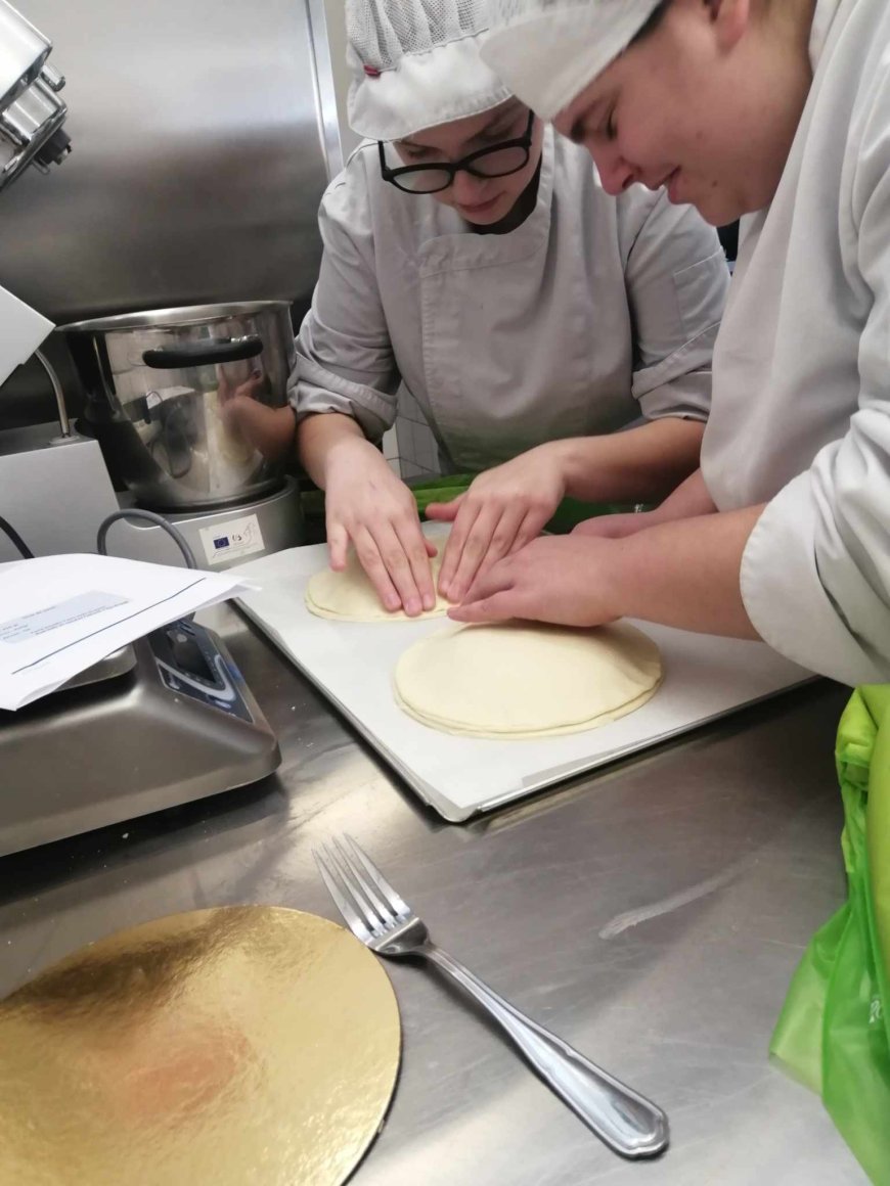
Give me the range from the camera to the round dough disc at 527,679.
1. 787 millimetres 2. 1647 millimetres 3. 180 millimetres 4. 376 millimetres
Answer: 1.
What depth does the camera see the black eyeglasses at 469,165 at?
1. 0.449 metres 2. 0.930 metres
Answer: 2.
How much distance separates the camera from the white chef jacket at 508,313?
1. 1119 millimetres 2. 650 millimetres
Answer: 1.
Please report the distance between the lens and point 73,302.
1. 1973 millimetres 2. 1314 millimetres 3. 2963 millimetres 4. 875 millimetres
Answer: 2.
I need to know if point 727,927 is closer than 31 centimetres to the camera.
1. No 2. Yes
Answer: 1.
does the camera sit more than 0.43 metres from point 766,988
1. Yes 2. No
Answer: 1.
